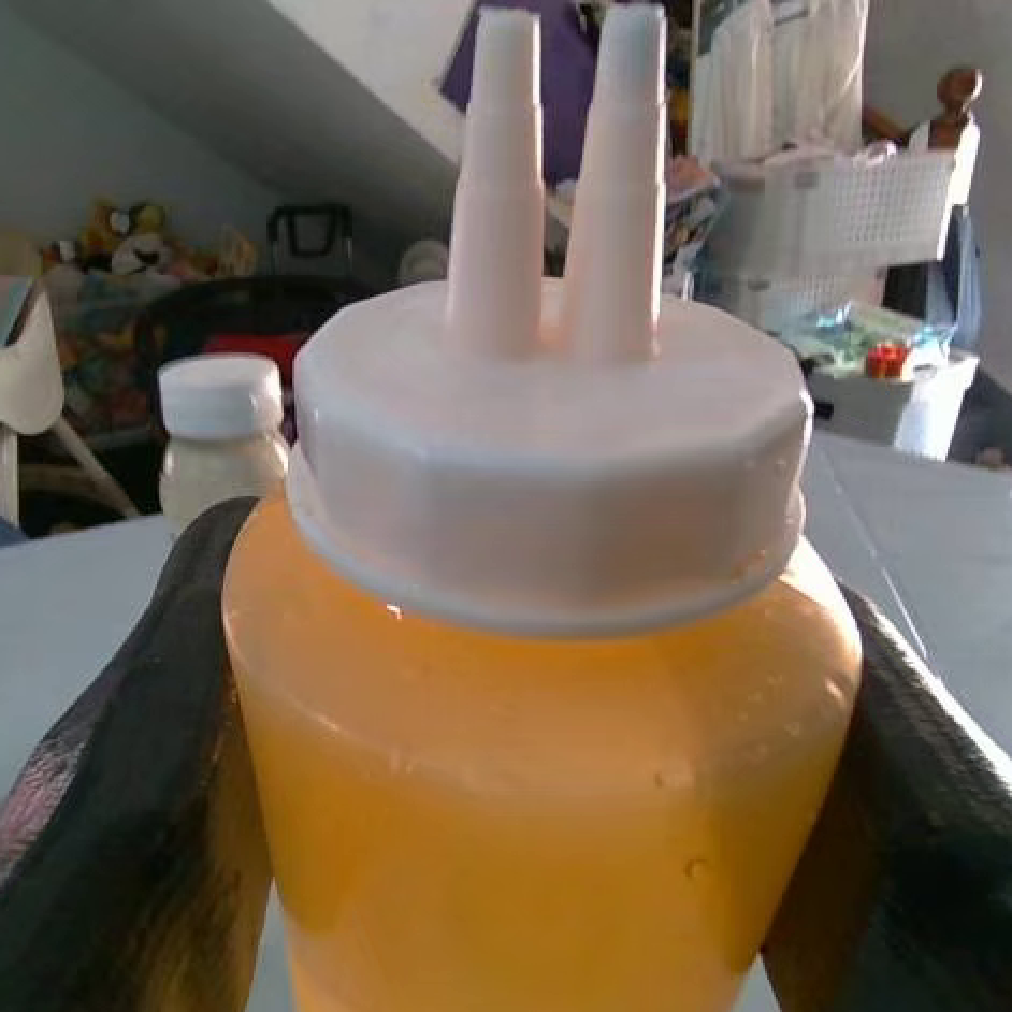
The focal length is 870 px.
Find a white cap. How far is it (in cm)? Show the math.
Location: (213, 396)
Edge pixels: (162, 397), (280, 397)
Apparent size = 280 - 162 = 118 px
Actual size ~ 4.0 cm
Depth = focal length * actual size / apparent size = 870 * 4.0 / 118 = 29.5 cm
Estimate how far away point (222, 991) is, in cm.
6.4
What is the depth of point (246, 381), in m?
0.285
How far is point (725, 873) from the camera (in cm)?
6.1
